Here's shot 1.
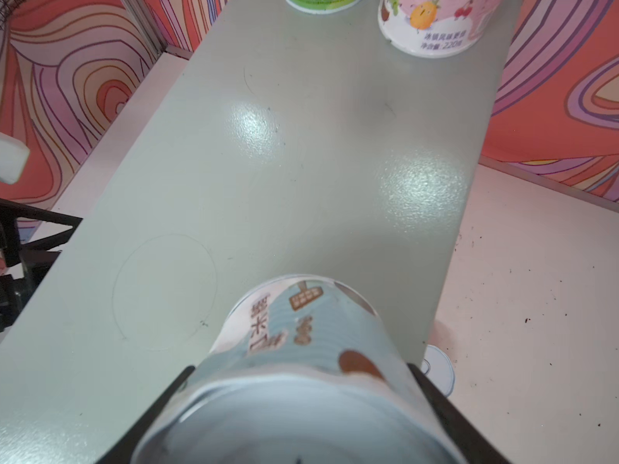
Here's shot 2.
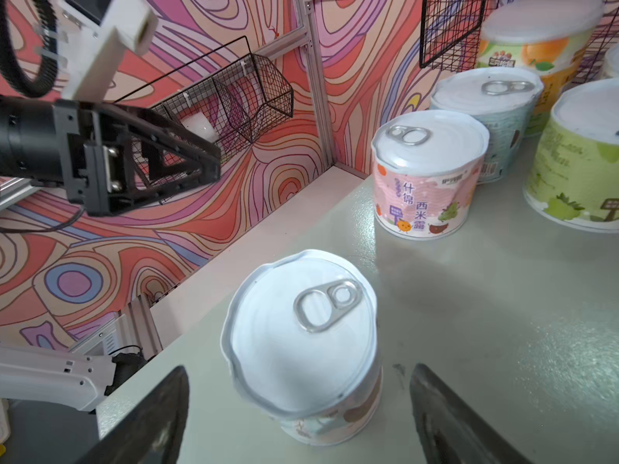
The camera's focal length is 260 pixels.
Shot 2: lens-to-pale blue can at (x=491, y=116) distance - 7.8 inches
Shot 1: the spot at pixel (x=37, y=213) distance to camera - 10.1 inches
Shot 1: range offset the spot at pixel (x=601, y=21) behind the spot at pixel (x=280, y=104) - 6.8 inches
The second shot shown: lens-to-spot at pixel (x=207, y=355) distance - 7.3 inches
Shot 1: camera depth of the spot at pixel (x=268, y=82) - 7.2 inches
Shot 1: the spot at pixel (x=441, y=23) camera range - 6.4 inches
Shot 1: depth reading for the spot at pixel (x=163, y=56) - 26.0 inches
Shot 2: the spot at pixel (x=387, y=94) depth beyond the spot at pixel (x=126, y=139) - 19.5 inches
